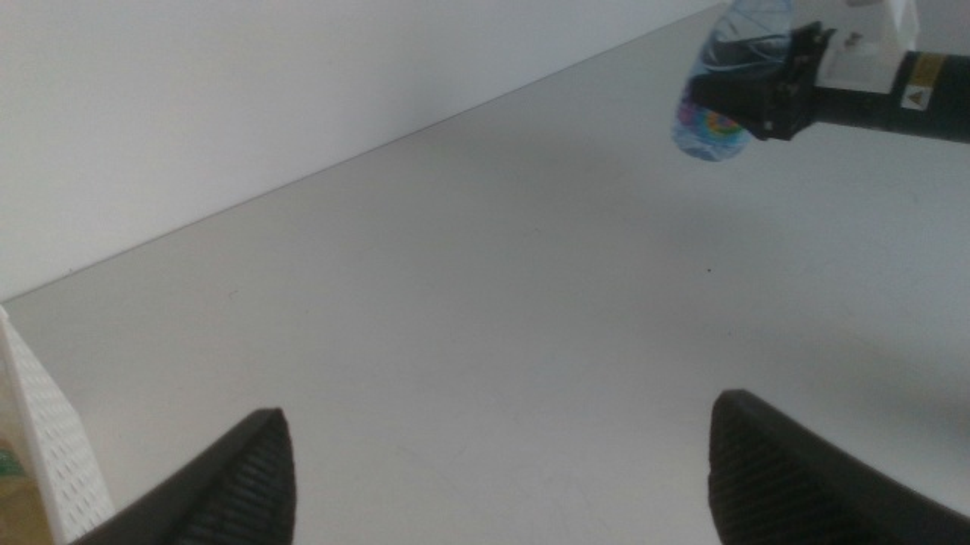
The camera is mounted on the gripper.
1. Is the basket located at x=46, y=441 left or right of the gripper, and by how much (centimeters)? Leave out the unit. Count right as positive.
-25.0
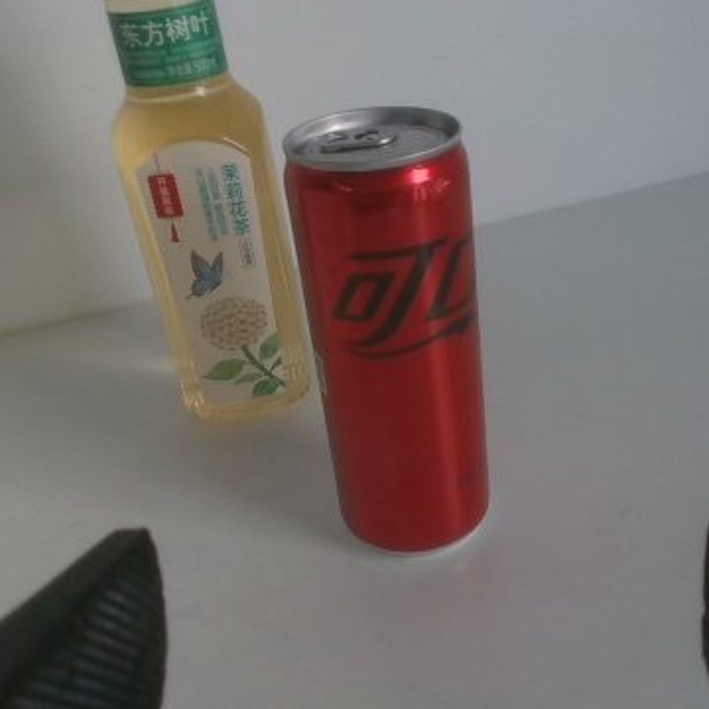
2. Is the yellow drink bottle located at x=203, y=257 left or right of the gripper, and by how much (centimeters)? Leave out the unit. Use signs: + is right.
-8.8
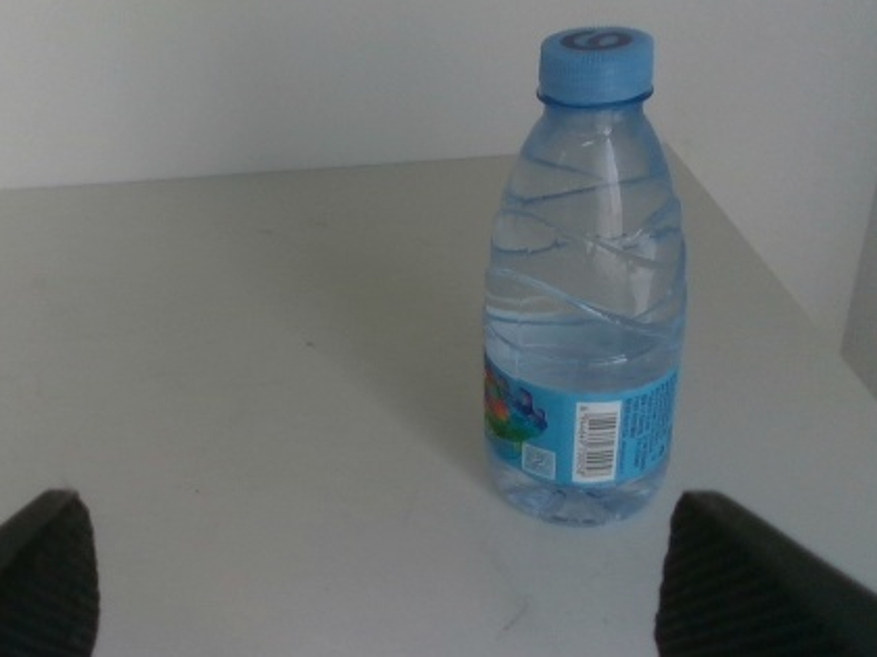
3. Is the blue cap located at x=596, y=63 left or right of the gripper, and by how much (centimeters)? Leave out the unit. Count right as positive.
6.6
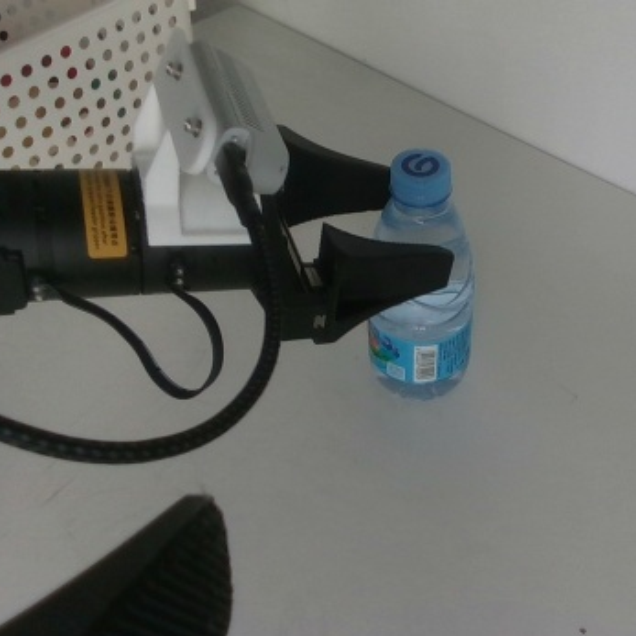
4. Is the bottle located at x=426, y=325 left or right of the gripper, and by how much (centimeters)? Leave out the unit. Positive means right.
-1.5
